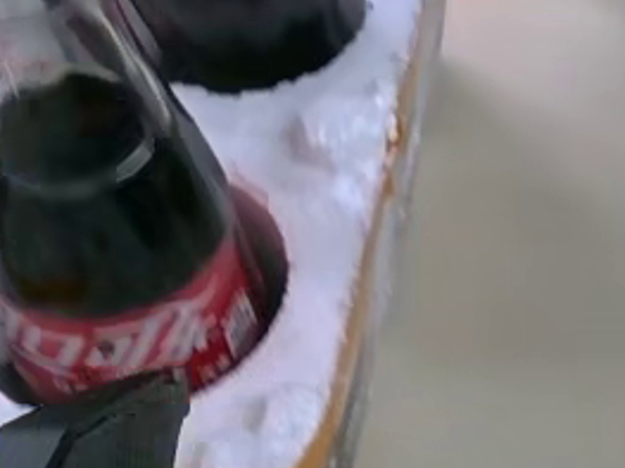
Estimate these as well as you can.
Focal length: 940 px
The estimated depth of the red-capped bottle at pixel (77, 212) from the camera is 153 millimeters.
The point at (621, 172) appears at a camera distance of 322 millimeters.
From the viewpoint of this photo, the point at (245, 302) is 189 millimeters away.
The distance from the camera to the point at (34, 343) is 172 millimeters.
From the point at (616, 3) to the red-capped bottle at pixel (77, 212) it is 291 millimeters.
